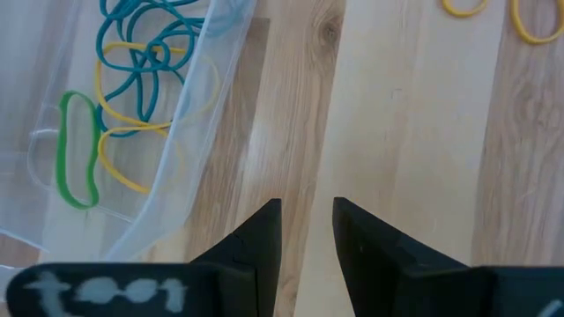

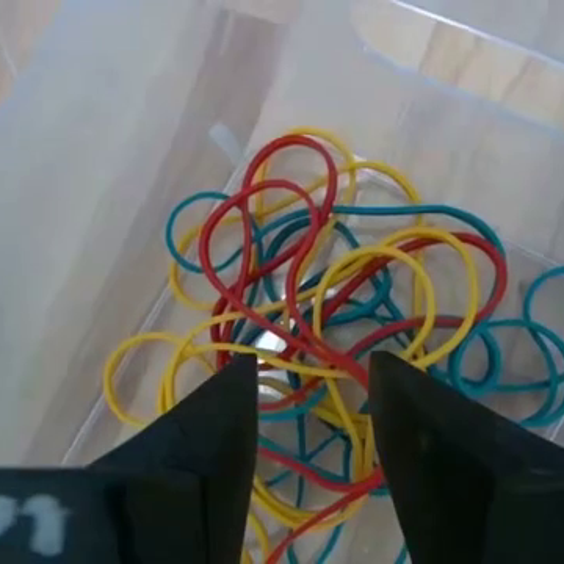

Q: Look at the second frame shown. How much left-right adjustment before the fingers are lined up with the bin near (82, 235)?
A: Left: 3.0 in.
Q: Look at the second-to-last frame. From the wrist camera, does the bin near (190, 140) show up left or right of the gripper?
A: Left.
